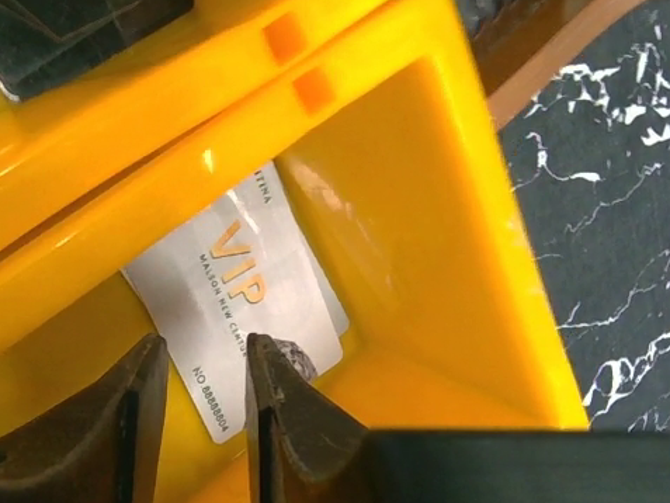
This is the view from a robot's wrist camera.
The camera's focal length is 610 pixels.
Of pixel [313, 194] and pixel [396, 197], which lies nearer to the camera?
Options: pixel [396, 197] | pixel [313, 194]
pixel [396, 197]
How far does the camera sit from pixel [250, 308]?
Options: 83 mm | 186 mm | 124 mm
186 mm
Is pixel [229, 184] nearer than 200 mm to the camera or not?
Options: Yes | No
Yes
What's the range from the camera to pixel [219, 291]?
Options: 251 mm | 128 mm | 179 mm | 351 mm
179 mm
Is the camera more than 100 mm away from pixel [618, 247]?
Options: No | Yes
Yes
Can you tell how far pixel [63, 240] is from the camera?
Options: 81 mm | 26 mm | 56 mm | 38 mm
81 mm
